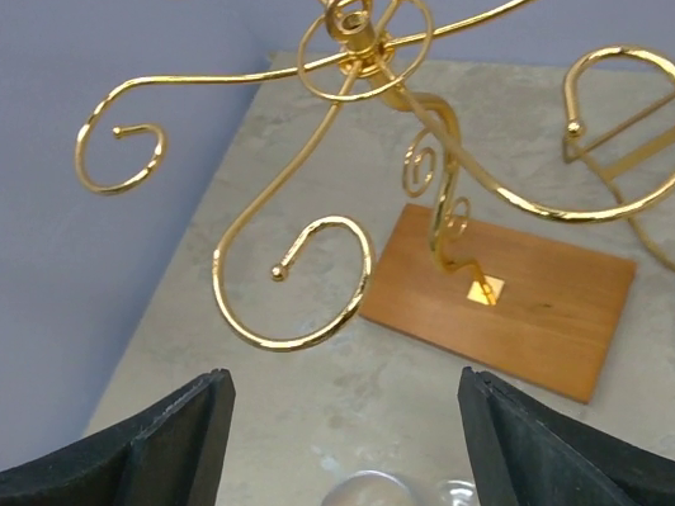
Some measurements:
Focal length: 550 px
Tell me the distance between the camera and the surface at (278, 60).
74.0 centimeters
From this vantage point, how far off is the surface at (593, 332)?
42.2 centimeters
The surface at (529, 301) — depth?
45.2 centimeters
